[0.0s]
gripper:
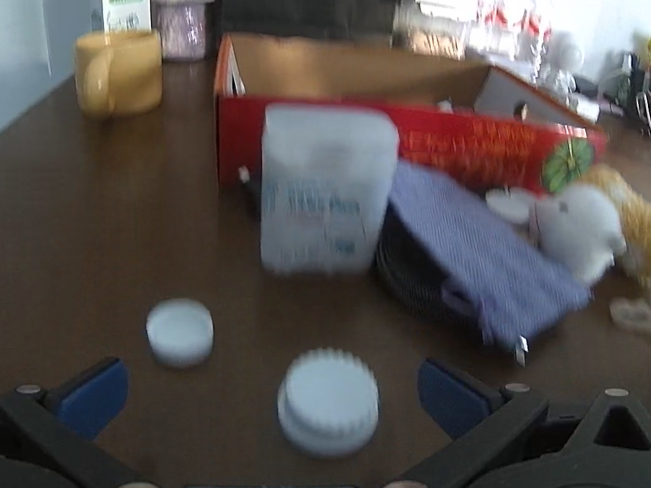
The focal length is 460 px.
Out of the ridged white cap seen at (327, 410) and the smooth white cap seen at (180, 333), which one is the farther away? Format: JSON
{"answer": "smooth white cap"}
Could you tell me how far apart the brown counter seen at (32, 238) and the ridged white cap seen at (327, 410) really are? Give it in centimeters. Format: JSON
{"answer_cm": 21.6}
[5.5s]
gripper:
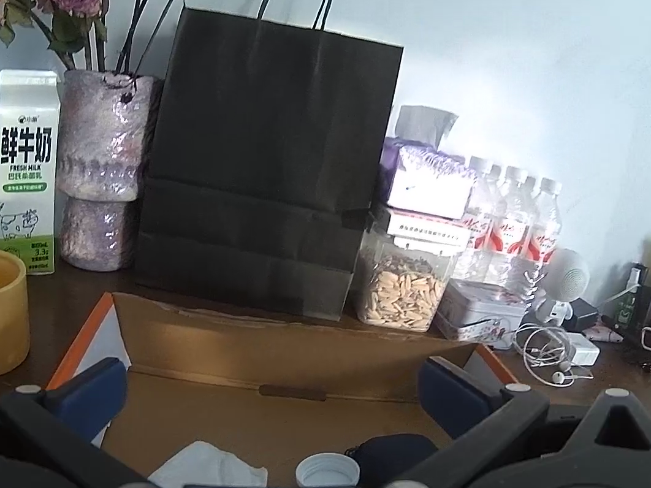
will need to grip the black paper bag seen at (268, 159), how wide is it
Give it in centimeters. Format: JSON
{"answer_cm": 25.3}
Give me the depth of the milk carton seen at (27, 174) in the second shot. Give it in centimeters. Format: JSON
{"answer_cm": 44.5}
